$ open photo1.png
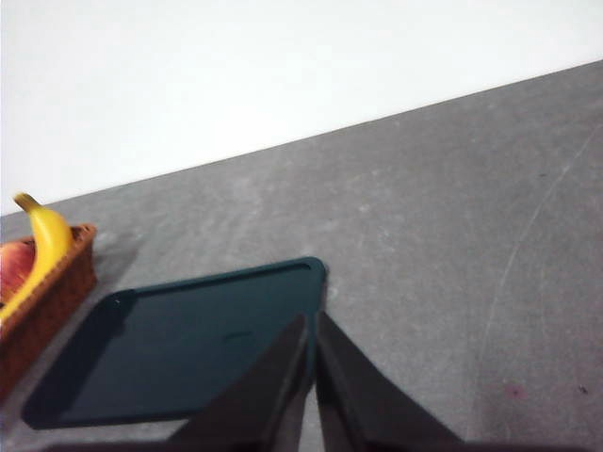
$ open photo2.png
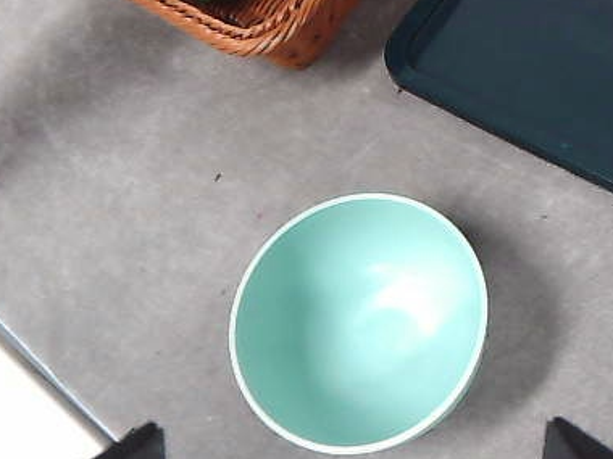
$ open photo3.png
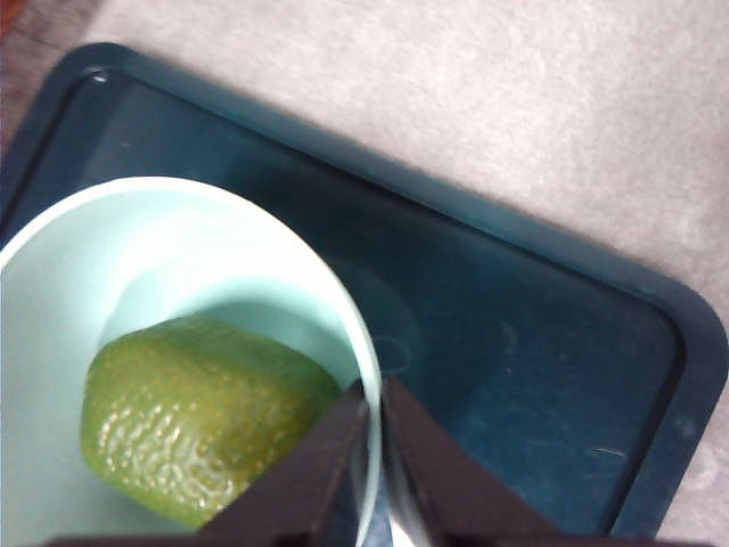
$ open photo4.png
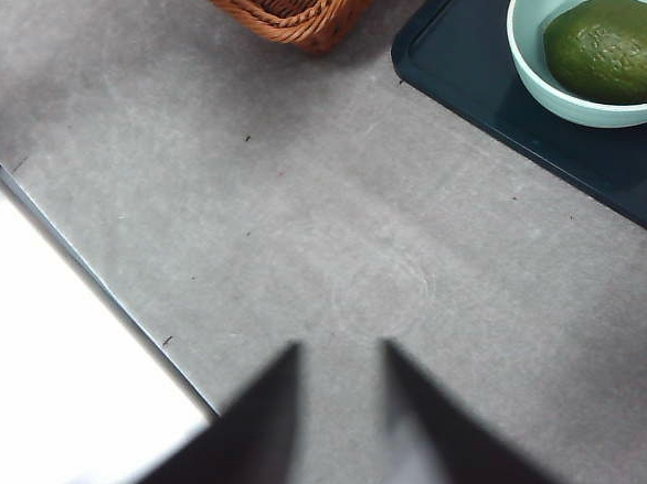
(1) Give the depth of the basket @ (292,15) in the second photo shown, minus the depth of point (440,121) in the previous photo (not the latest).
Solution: 8.3 inches.
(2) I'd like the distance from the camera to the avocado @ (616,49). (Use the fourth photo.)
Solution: Around 10.4 inches.
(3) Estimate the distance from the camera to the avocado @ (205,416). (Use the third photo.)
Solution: Around 4.8 inches.
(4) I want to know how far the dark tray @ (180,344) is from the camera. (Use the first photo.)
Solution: Around 15.2 inches.
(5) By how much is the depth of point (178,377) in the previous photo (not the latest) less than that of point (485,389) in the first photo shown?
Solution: 5.3 inches.
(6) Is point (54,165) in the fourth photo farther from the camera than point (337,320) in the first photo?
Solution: Yes.
